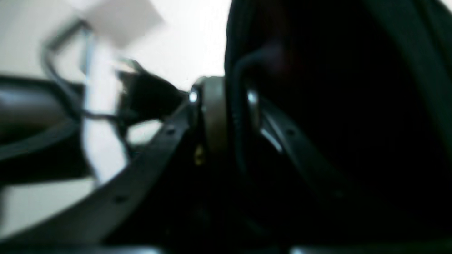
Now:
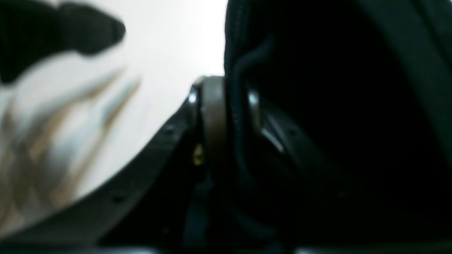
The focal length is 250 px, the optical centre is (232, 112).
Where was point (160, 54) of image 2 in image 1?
[163, 70]
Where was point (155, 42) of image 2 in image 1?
[158, 59]
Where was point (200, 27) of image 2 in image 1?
[199, 46]
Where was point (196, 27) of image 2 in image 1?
[195, 45]
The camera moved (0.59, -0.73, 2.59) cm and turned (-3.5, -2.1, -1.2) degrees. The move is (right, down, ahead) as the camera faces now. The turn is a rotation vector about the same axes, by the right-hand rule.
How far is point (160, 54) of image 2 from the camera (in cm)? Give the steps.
Match in image 1: (163, 70)
Lens distortion: small
Without the rotation = (163, 70) rotated by (3.5, 2.1, 1.2) degrees = (173, 53)
Parallax in x = 173 − 160 = 13 px
Pixels from centre = 173 − 232 = -59 px
Depth = (focal length × move right − pixels from centre × move ahead) / parallax = (250 × 0.59 − (-59) × 2.59) / 13 = (147.5 − (-152.81)) / 13 = 300.31 / 13 = 23.1 cm
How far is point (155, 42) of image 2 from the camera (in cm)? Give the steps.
Match in image 1: (158, 59)
Lens distortion: small
Without the rotation = (158, 59) rotated by (3.5, 2.1, 1.2) degrees = (168, 42)
Parallax in x = 168 − 155 = 13 px
Pixels from centre = 168 − 232 = -64 px
Depth = (focal length × move right − pixels from centre × move ahead) / parallax = (250 × 0.59 − (-64) × 2.59) / 13 = (147.5 − (-165.76)) / 13 = 313.26 / 13 = 24.1 cm
